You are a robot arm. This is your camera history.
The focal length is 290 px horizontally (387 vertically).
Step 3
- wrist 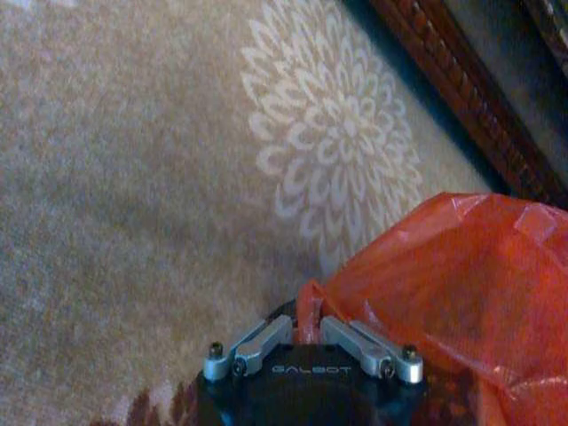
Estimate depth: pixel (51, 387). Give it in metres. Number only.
0.239
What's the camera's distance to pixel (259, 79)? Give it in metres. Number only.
0.444
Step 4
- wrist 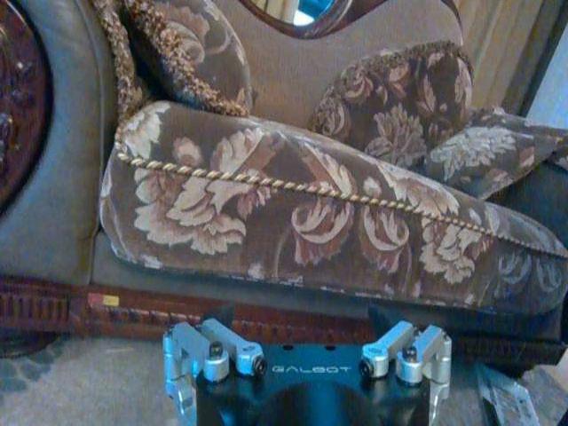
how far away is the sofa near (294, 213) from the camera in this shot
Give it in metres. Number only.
0.570
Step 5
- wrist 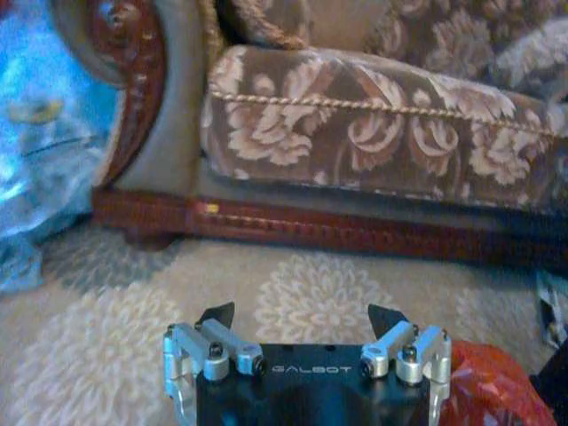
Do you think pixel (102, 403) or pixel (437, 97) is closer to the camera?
pixel (102, 403)
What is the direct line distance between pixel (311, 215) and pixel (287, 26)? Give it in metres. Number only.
0.384
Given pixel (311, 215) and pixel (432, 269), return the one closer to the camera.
pixel (311, 215)
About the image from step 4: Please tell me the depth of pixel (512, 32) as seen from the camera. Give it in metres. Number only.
2.405
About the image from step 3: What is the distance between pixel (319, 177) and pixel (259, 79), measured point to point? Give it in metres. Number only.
0.148
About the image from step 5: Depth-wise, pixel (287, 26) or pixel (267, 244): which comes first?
pixel (287, 26)
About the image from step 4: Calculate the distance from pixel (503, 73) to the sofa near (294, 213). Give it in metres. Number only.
2.853
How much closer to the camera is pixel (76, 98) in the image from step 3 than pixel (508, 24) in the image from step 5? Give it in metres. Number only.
0.949
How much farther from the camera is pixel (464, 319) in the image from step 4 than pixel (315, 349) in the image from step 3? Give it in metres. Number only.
0.784
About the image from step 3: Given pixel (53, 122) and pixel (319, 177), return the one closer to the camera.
pixel (53, 122)
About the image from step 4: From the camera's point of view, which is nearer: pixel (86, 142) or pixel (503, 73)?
pixel (86, 142)
